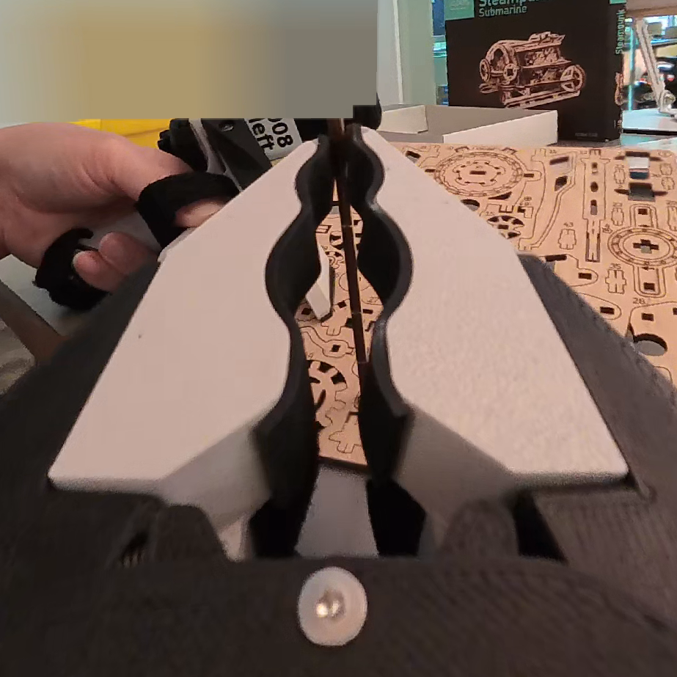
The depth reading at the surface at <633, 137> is 57.1 centimetres.
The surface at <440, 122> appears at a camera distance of 67.1 centimetres.
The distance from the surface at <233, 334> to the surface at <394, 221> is 3.5 centimetres.
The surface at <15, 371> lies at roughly 179.9 centimetres from the camera.
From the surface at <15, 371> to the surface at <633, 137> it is 176.9 centimetres.
